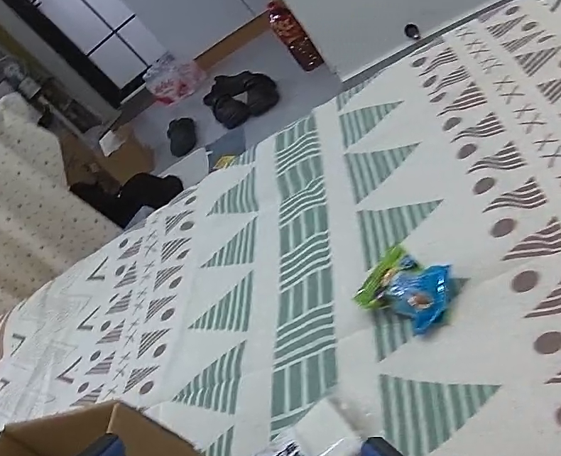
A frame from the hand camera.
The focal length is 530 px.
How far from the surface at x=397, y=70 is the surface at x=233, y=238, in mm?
About 255 millimeters
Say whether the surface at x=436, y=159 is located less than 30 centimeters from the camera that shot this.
No
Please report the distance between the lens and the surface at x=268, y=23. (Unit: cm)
About 254.8 centimeters
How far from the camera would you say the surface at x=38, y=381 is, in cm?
About 59.3 centimeters
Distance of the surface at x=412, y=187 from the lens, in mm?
About 416 millimeters
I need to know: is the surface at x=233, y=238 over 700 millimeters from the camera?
No
